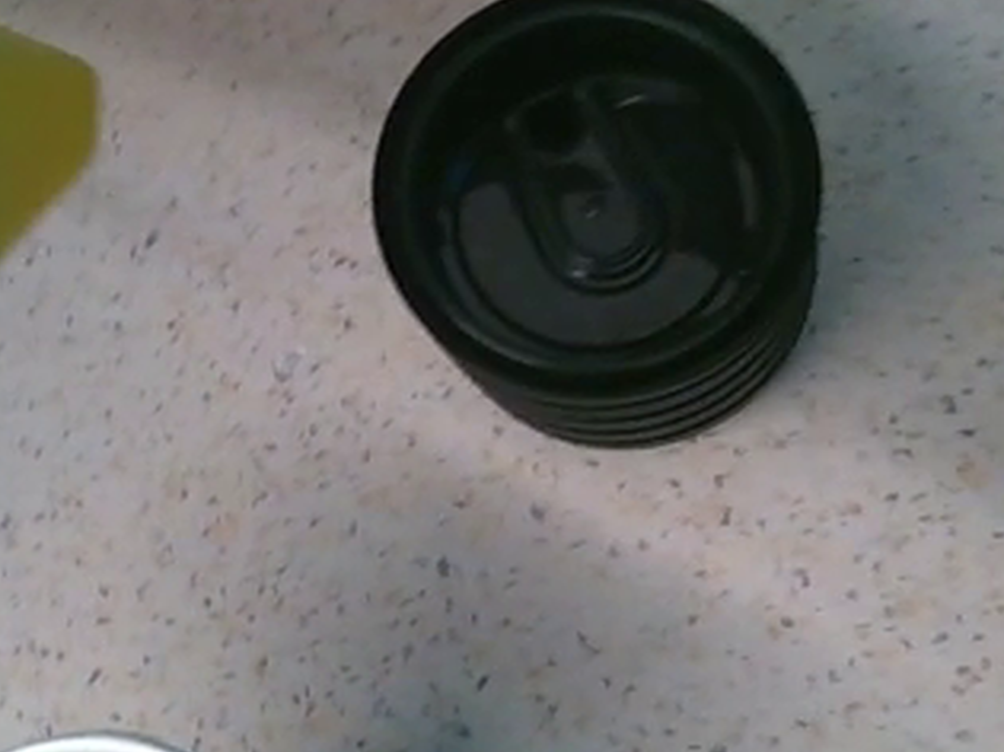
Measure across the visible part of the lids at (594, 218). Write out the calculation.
Actual size ≈ 8.9 cm
Opposite edges: (455, 358), (764, 49)
Apparent size = √((764 - 455)² + (358 - 49)²) = 437 px
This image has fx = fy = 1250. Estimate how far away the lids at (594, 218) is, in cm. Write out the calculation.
Distance = focal length · actual size / apparent size = 1250 · 8.9 / 437 = 25.5 cm
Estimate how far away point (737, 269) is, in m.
0.256
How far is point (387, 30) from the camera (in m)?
0.366
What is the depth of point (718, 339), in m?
0.247
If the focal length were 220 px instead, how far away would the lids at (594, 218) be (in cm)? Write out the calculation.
Distance = focal length · actual size / apparent size = 220 · 8.9 / 437 = 4.5 cm
